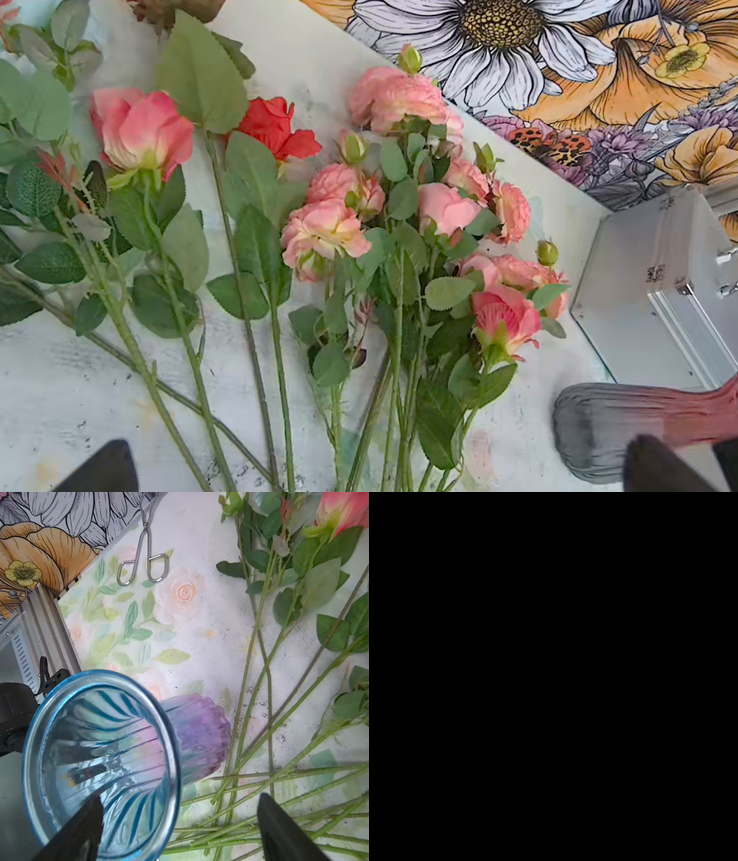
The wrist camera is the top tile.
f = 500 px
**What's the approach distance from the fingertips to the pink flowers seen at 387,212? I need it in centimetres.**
About 34.9 centimetres, forward only.

